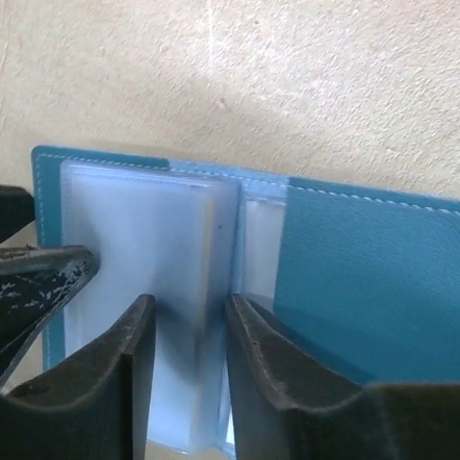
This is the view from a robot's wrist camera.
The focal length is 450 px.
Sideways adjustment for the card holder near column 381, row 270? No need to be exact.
0.05 meters right
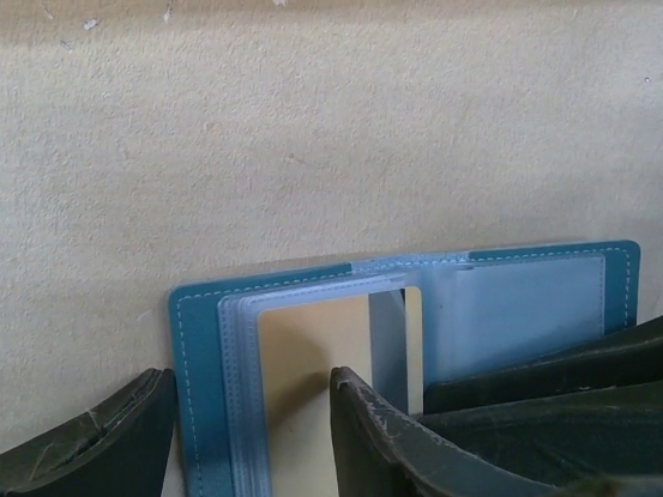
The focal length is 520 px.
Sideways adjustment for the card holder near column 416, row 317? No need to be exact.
0.05 meters right
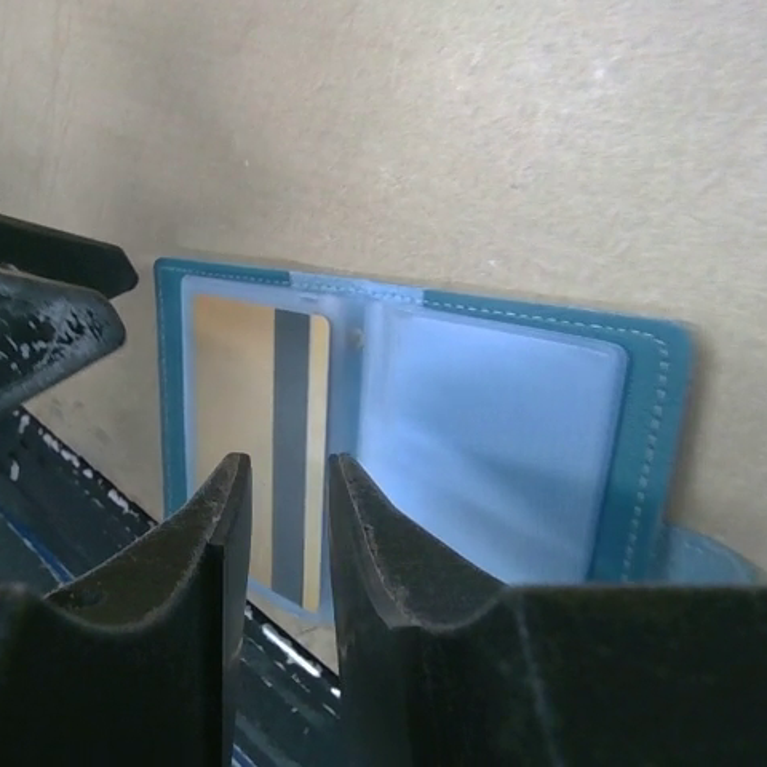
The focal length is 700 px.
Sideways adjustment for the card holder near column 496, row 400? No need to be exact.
0.05 meters right
